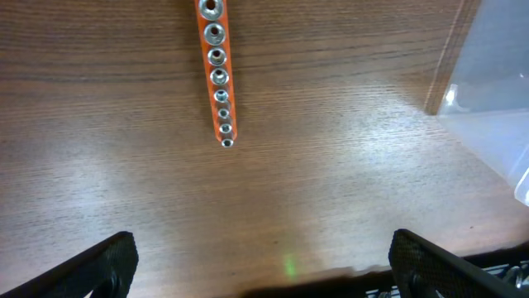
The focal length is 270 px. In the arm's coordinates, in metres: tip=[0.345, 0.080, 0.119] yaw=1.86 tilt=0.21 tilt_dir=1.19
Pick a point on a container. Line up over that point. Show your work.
Container: pixel (483, 111)
Spot straight below the gripper: (236, 104)
Offset right in the picture: about 0.236 m
Offset up in the picture: about -0.027 m
Picture right, in the arm's axes = (cos(yaw), sin(yaw)) = (cos(1.86), sin(1.86)) = (-0.285, 0.958)
Picture up, in the arm's axes = (-sin(yaw), cos(yaw)) = (-0.958, -0.285)
Move = offset right * picture right + offset up * picture up = 0.236 * (-0.285, 0.958) + (-0.027) * (-0.958, -0.285) = (-0.041, 0.234) m
Goal = tip + move = (0.345, 0.080) + (-0.041, 0.234) = (0.304, 0.314) m
Length of the move = sqrt((-0.041)^2 + 0.234^2) = 0.238 m
Lined up before moving (within 0.02 m)? 0.238 >= 0.02, so no
